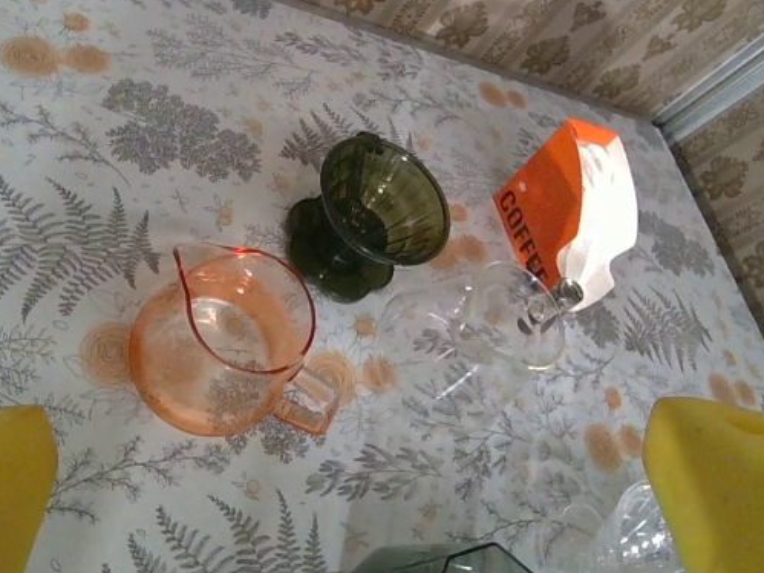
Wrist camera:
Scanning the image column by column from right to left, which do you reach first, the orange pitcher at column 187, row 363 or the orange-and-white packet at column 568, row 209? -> the orange-and-white packet
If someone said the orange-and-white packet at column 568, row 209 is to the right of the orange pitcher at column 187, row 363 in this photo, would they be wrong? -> no
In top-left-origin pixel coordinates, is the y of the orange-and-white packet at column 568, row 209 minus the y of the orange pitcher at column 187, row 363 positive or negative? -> negative
